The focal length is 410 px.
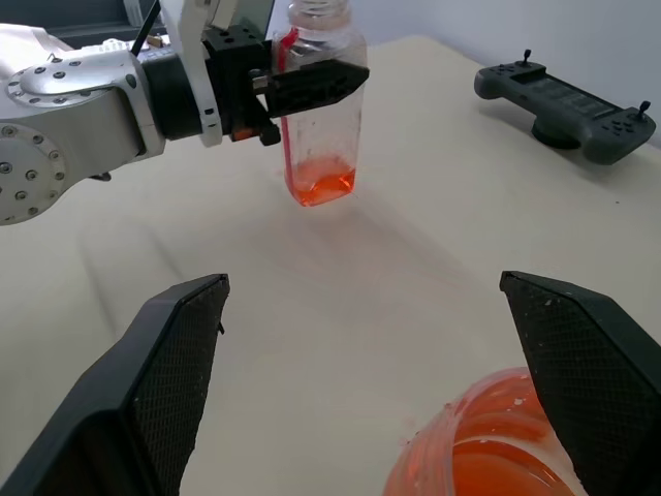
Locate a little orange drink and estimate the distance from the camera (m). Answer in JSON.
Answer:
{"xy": [321, 187], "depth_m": 0.363}

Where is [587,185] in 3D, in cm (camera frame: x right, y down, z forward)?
(28.9, -7.0, 44.9)

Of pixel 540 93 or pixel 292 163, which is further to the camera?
pixel 540 93

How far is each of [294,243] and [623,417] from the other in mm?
318

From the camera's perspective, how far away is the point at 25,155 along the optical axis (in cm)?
21.2

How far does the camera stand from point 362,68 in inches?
11.02

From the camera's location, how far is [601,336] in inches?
2.67

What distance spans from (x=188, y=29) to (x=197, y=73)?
0.025 meters

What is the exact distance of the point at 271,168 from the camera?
450mm

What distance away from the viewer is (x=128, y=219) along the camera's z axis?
38.7cm

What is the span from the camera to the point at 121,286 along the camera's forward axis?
1.080ft

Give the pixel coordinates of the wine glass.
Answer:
[485, 438]

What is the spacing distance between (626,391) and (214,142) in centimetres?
26.4

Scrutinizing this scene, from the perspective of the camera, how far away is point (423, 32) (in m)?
0.752

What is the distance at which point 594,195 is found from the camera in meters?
0.436

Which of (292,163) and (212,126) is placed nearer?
(212,126)

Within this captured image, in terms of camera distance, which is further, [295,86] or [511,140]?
[511,140]

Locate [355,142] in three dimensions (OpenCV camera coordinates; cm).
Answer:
(2.4, -8.9, 34.4)

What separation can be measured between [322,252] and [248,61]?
0.170 metres
